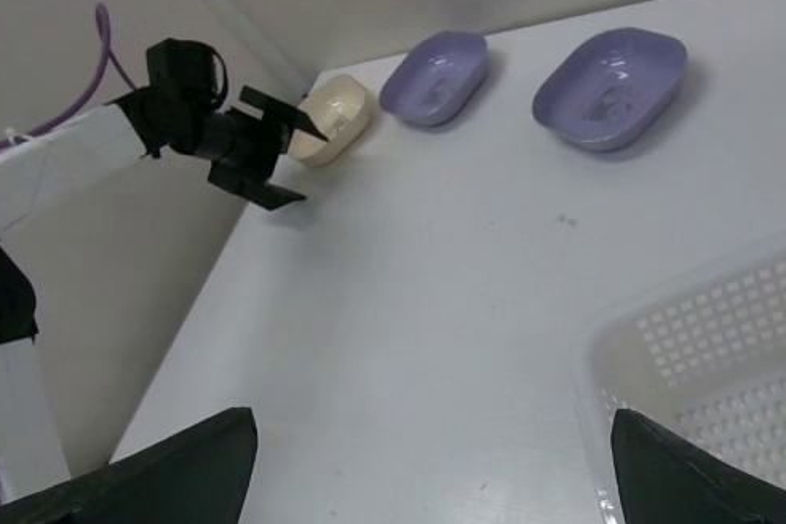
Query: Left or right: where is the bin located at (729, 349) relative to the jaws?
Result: right
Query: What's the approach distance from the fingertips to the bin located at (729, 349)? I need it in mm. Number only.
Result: 203
